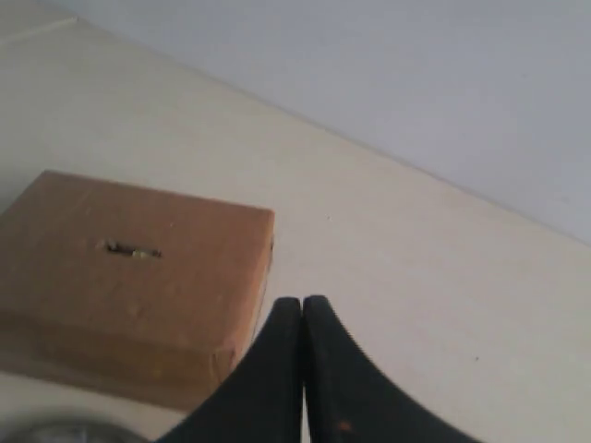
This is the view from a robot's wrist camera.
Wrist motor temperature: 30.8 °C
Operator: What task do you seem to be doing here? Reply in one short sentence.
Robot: I may be reaching toward the brown box-shaped object, but the exact task isn't clear.
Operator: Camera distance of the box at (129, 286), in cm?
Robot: 29.7
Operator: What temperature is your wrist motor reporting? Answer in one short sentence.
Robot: My wrist motor is reporting 30.8 °C.
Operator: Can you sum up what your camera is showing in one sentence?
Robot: A brown, box-shaped object with a small dark mark on top sits on a pale surface, with dark gripper fingers in front and part of a rounded grey object at the bottom left.
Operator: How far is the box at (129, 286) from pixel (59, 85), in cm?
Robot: 47.3
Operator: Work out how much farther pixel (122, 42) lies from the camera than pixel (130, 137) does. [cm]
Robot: 17.9
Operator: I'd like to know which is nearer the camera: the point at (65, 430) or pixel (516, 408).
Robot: point at (65, 430)
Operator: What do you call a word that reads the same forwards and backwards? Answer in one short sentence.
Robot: It is called a palindrome.
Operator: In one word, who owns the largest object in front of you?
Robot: Unknown
